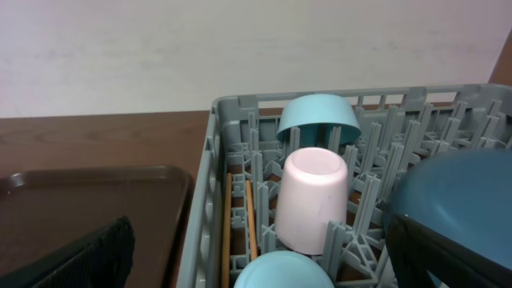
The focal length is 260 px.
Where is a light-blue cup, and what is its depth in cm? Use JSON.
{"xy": [282, 269], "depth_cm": 14.1}
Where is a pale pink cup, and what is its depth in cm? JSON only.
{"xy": [312, 200], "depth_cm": 22.0}
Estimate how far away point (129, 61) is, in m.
0.563
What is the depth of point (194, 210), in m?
0.201
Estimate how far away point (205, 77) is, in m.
0.583
